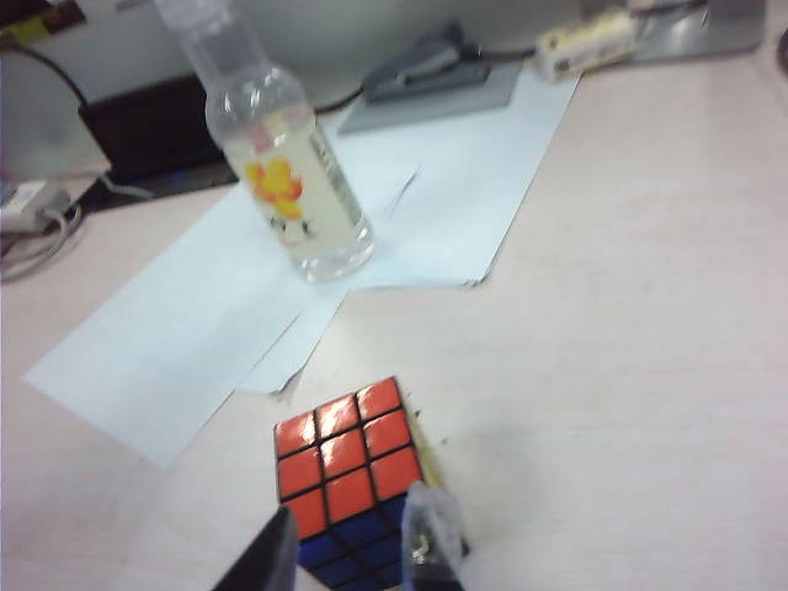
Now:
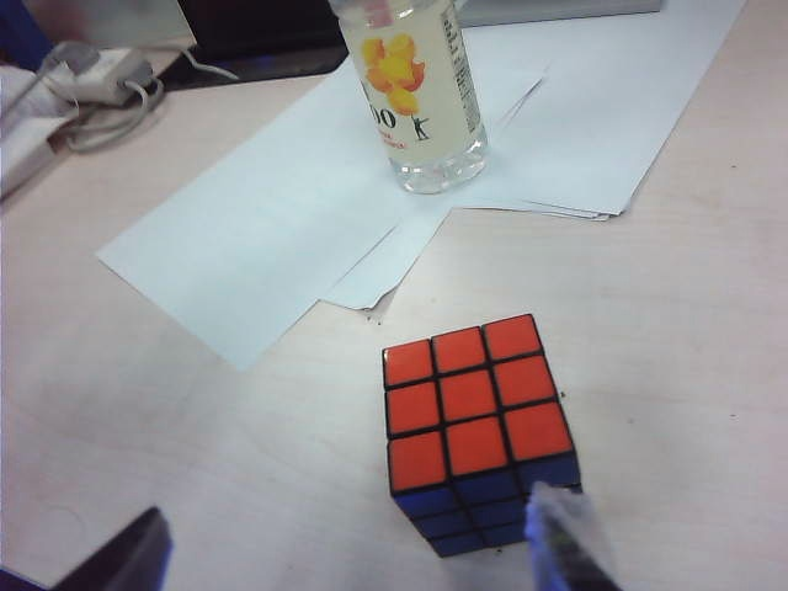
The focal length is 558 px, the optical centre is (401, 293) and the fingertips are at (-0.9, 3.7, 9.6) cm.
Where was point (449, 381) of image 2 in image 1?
[328, 444]
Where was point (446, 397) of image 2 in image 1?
[326, 457]
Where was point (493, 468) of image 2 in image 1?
[363, 511]
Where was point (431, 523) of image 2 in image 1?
[329, 572]
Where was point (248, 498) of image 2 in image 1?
[175, 584]
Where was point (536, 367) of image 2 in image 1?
[397, 420]
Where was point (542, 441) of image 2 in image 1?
[400, 480]
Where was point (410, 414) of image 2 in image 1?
[297, 478]
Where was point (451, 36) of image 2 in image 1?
[321, 152]
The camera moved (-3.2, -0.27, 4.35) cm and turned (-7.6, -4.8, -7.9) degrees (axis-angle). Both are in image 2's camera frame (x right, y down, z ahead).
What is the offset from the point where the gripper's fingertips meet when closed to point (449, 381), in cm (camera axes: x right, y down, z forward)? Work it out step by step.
Same point in image 1: (328, 444)
Lens distortion: small
Corrected for the turn = (328, 444) rotated by (7.6, 4.8, 7.9) degrees = (362, 358)
Parallax in x = 362 - 449 = -87 px
Pixels from centre = 362 - 401 = -39 px
Depth = (focal length · move right - pixels from centre · move ahead) / parallax = (558 · (-3.2) - (-39) · 4.35) / (-87) = (-1785.6 - (-169.65)) / (-87) = -1615.95 / (-87) = 18.6 cm
Right of the camera = (x - centre x) · depth / focal length = (449 - 401) · 18.6 / 558 = 1.6 cm
Down from the camera = (y - centre y) · depth / focal length = (381 - 293) · 18.6 / 558 = 2.9 cm
Offset = (right, down, depth) - fingertips = (1.6, 2.9, 18.6) - (-0.9, 3.7, 9.6) = (2.5, -0.8, 9.0) cm
Between the fingers? no
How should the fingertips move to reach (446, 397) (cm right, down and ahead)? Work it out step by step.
Same point in image 1: (326, 457)
Lens distortion: small
Corrected for the turn = (326, 457) rotated by (7.6, 4.8, 7.9) degrees = (359, 370)
Parallax in x = 359 - 446 = -87 px
Pixels from centre = 359 - 401 = -42 px
Depth = (focal length · move right - pixels from centre · move ahead) / parallax = (558 · (-3.2) - (-42) · 4.35) / (-87) = (-1785.6 - (-182.7)) / (-87) = -1602.9 / (-87) = 18.4 cm
Right of the camera = (x - centre x) · depth / focal length = (446 - 401) · 18.4 / 558 = 1.5 cm
Down from the camera = (y - centre y) · depth / focal length = (397 - 293) · 18.4 / 558 = 3.4 cm
Offset = (right, down, depth) - fingertips = (1.5, 3.4, 18.4) - (-0.9, 3.7, 9.6) = (2.4, -0.3, 8.8) cm
Between the fingers? no
